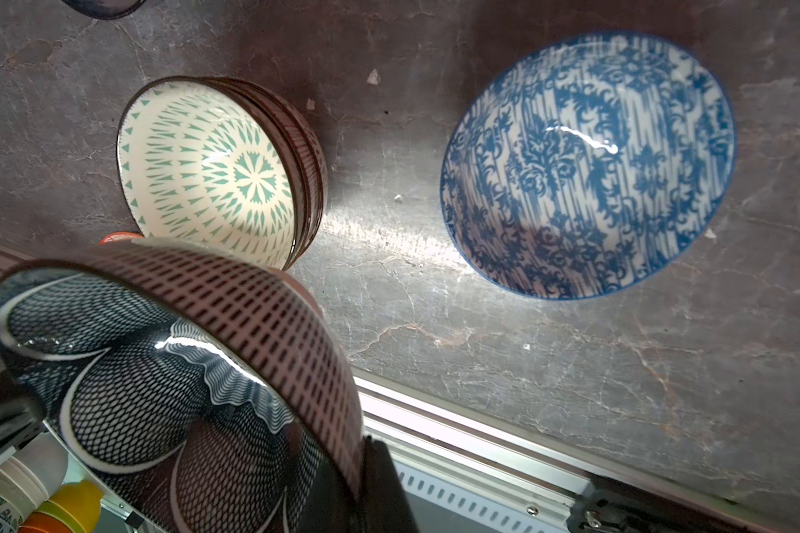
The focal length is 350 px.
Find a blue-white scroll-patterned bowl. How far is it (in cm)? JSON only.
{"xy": [589, 160], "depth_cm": 19.6}
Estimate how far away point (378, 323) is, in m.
0.304
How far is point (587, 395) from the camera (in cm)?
27.0
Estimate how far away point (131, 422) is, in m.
0.129
